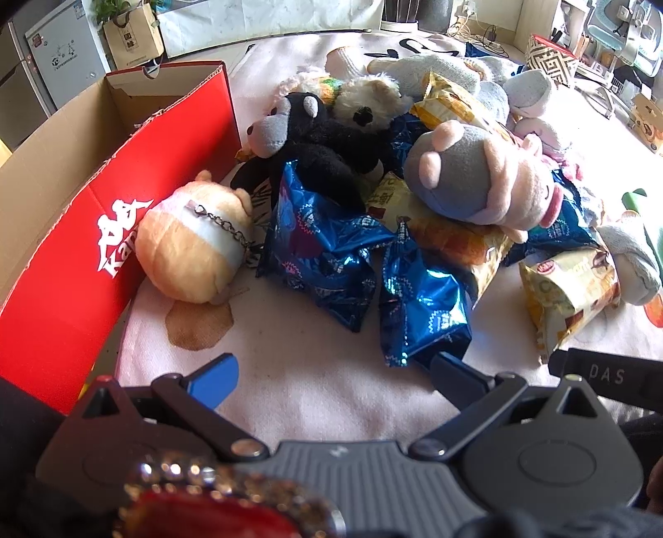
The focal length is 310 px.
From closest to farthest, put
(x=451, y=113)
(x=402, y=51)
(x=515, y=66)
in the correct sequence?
(x=451, y=113) < (x=515, y=66) < (x=402, y=51)

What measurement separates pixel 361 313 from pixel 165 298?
6.28 inches

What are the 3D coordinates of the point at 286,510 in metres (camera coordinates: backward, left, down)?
(-0.044, 0.009, 0.041)

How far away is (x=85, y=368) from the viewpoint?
0.591 feet

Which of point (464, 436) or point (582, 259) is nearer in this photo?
point (464, 436)

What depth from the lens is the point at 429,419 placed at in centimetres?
18.3

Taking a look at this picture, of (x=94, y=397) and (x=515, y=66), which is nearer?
(x=94, y=397)

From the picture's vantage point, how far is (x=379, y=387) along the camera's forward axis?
0.637 feet

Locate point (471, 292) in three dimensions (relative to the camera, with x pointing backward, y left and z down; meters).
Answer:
(-0.182, -0.084, 0.005)

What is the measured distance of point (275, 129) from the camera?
7.52 inches

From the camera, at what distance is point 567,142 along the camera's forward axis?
9.84 inches

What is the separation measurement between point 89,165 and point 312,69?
31.9 cm

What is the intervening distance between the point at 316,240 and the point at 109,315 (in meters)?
0.184

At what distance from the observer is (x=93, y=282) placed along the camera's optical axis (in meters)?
0.171

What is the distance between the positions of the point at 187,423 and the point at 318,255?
11.8cm

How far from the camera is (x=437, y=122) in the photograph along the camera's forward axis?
0.188 meters

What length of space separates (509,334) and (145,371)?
27.4 centimetres

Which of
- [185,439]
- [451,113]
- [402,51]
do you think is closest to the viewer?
[185,439]

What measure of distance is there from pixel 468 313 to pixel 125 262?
0.818 ft

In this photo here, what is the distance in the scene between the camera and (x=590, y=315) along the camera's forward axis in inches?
7.18

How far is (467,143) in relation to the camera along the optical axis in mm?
147

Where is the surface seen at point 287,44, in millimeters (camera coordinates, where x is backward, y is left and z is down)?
(-421, 90, -428)

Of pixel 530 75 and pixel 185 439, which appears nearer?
pixel 185 439
